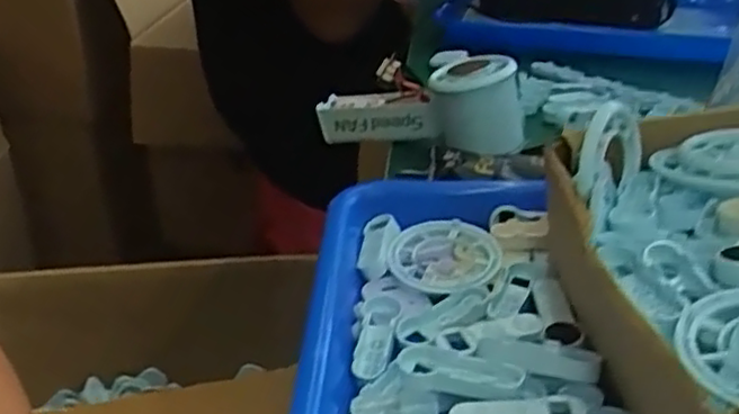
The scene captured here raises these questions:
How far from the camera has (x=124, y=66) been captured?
4.279 feet

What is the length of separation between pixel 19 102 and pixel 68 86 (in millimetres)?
108

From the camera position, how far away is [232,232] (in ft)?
4.62

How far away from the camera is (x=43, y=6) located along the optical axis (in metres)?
1.28

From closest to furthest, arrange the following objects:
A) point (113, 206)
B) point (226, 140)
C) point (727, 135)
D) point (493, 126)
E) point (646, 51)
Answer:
point (727, 135)
point (493, 126)
point (646, 51)
point (226, 140)
point (113, 206)

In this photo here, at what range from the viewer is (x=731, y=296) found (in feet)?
0.83

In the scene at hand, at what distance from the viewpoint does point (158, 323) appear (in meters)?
0.82

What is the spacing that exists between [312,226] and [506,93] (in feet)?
2.81

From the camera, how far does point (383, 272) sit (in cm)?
38.6

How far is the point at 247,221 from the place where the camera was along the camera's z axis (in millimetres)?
1380

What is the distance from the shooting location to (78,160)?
1.42m

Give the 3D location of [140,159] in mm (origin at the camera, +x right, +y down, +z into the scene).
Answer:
(-417, -87, 1396)

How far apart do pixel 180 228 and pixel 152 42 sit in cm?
37.1

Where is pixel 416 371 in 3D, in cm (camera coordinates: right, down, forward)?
(1.9, 6.8, 31.6)

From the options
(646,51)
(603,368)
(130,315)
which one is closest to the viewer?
(603,368)

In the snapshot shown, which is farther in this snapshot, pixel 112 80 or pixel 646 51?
pixel 112 80

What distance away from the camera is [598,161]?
326mm

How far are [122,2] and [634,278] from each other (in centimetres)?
112.7

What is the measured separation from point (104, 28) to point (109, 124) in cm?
17.8

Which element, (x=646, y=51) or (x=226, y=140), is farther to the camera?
(x=226, y=140)

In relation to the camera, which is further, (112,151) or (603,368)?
(112,151)

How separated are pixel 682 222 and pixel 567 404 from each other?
0.300 ft

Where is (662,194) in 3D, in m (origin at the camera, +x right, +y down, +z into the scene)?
(0.125, -0.006, 0.327)
